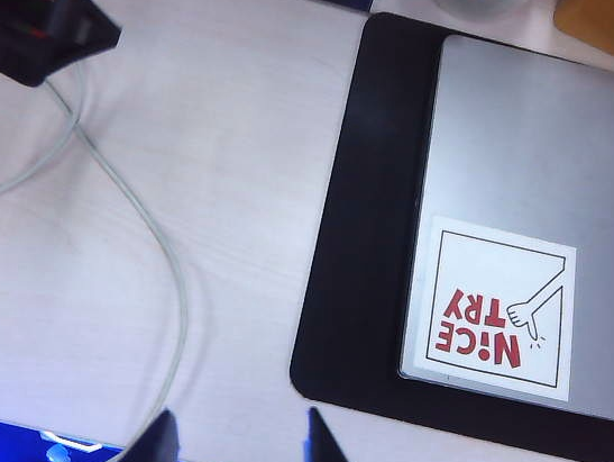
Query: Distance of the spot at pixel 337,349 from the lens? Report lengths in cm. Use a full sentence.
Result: Along the camera's viewing axis, the spot at pixel 337,349 is 30.4 cm out.
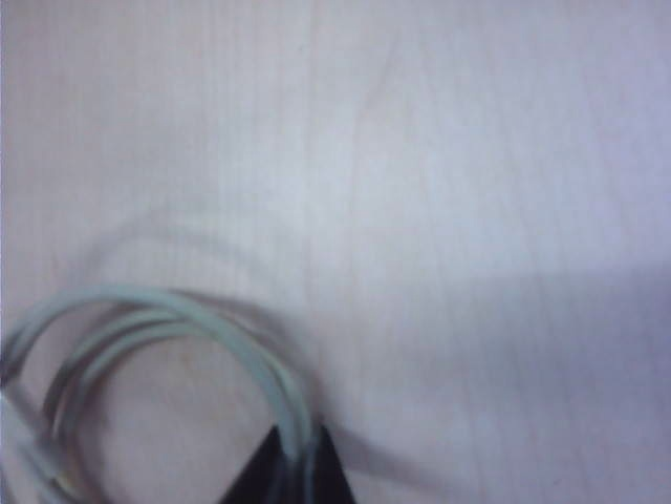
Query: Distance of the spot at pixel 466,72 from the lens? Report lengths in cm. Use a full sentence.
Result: Along the camera's viewing axis, the spot at pixel 466,72 is 9.1 cm out.
